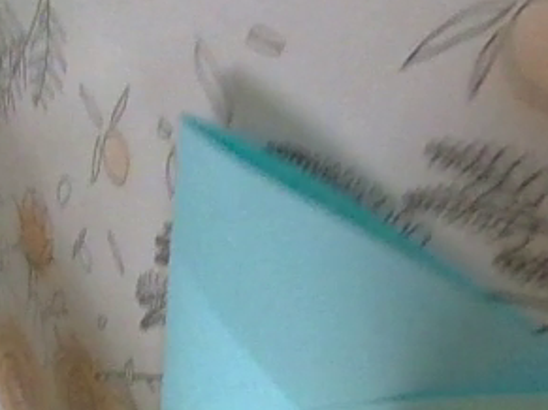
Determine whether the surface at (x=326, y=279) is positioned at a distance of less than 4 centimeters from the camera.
No.
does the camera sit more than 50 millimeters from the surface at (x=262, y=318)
Yes.
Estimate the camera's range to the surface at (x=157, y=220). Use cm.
It's 12.8 centimeters away.
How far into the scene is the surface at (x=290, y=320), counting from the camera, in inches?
It's 3.9 inches away.
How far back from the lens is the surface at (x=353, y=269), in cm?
It's about 8.8 centimeters away.
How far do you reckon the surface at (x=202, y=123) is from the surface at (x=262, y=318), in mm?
Roughly 30 millimeters.
